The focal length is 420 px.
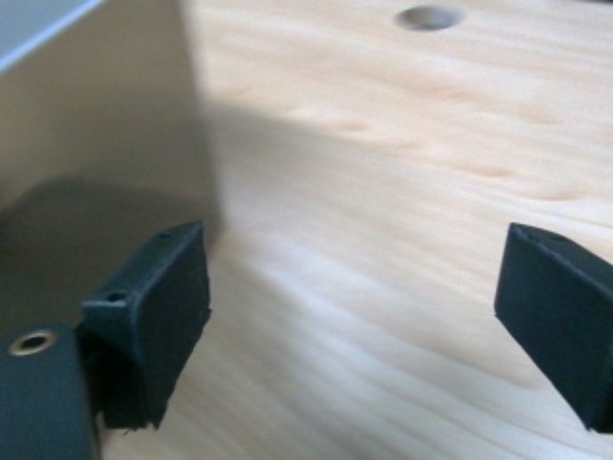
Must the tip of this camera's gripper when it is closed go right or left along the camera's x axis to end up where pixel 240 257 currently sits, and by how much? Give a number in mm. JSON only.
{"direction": "left", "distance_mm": 40}

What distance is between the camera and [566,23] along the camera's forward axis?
1.048 feet

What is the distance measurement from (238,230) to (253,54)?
0.582 feet

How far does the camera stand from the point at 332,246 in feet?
0.624

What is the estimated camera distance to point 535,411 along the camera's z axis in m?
0.136

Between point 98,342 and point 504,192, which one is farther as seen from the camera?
point 504,192

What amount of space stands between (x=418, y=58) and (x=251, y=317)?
231mm

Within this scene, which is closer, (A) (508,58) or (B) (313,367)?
(B) (313,367)

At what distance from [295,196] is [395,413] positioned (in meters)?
0.113

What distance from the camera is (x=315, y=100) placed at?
26.9cm

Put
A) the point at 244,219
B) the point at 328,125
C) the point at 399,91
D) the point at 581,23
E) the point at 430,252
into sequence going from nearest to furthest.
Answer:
the point at 430,252 → the point at 244,219 → the point at 328,125 → the point at 399,91 → the point at 581,23

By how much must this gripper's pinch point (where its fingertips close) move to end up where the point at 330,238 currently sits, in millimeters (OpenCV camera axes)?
(1, -2, 81)

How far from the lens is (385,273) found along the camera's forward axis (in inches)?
6.98

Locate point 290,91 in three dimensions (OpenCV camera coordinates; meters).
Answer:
(-0.011, -0.093, 0.279)

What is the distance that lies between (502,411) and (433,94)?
0.645ft

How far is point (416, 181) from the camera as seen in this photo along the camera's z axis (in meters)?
0.214

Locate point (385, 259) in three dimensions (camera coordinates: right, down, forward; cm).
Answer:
(3.5, 1.3, 18.2)

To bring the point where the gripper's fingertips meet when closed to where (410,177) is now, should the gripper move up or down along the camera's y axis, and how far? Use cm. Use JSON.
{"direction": "up", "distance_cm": 3.4}

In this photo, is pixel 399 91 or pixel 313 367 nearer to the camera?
pixel 313 367

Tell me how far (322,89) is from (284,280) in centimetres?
15.4

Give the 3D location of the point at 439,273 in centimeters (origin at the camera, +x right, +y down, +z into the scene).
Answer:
(5.6, 1.8, 17.5)

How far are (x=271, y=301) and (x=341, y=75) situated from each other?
0.184m

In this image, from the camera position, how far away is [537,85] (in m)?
0.265

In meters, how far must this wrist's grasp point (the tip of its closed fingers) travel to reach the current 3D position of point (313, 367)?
0.059

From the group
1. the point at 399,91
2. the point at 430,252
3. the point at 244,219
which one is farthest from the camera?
the point at 399,91

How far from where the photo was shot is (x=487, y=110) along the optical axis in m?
0.252

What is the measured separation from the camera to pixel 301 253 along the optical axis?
0.189m
